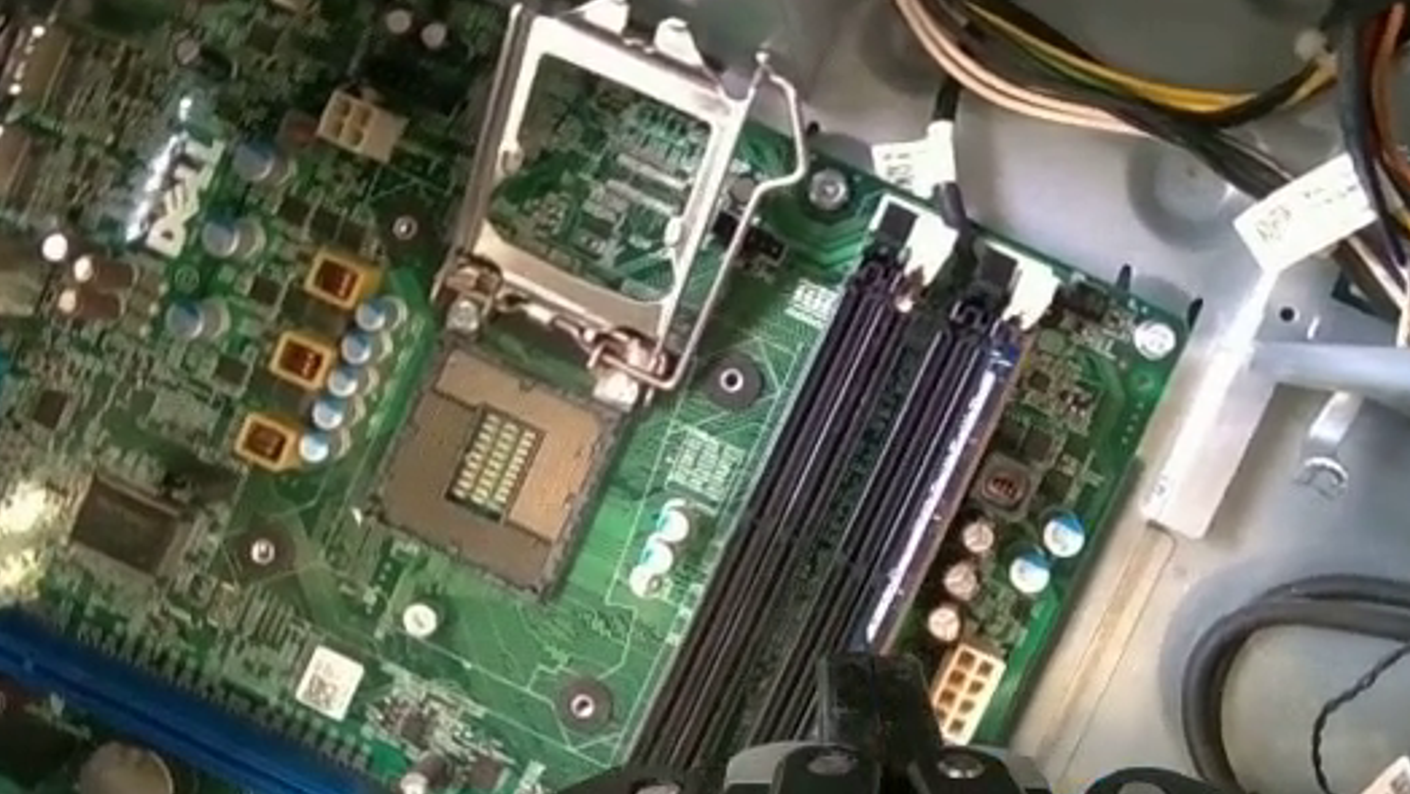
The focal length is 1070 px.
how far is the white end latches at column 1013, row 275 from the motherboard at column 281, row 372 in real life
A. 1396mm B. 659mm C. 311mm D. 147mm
D
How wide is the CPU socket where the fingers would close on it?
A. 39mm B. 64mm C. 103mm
A
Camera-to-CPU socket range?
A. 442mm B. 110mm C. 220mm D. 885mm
C
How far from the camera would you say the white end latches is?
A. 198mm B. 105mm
A
